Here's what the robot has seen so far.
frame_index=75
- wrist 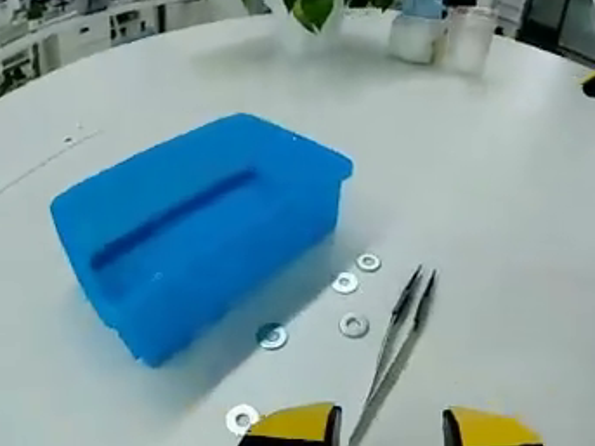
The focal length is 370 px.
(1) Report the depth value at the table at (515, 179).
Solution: 31.0 cm
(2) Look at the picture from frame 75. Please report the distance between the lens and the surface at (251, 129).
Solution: 28.2 cm
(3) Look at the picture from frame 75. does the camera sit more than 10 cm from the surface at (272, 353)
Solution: yes
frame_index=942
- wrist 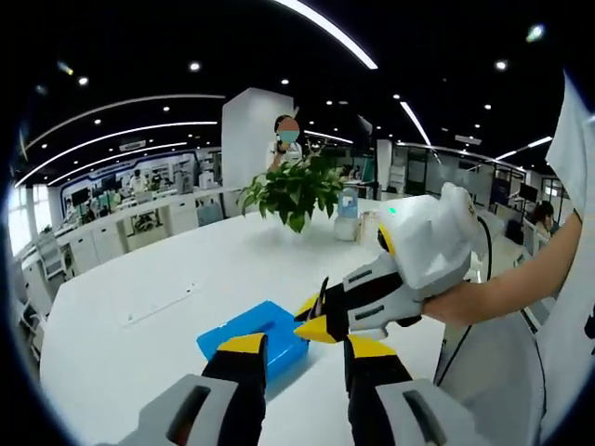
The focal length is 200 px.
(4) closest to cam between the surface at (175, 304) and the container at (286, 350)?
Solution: the container at (286, 350)
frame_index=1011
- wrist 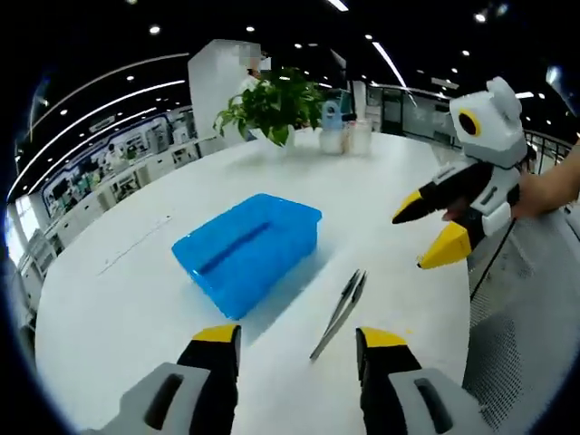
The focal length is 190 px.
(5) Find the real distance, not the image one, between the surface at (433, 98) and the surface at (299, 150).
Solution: 604.5 cm
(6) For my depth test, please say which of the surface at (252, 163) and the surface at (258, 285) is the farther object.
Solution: the surface at (252, 163)
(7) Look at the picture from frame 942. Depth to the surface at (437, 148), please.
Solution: 452.6 cm
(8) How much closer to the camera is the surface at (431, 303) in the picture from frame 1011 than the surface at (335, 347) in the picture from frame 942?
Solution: 14.4 cm
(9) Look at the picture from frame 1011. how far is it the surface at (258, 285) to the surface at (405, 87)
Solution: 652.3 cm
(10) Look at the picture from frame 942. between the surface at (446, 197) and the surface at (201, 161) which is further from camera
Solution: the surface at (201, 161)
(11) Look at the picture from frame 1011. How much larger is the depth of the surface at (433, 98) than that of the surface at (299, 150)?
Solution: 274.8 cm
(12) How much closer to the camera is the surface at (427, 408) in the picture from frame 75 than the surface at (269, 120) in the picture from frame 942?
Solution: 252.4 cm
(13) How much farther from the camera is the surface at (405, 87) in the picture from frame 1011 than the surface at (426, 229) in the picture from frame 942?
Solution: 365.8 cm
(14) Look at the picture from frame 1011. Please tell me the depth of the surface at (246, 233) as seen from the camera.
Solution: 29.3 cm
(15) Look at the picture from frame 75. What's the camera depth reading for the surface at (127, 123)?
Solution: 41.2 cm
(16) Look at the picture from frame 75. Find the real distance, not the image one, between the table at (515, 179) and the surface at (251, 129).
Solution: 25.3 cm
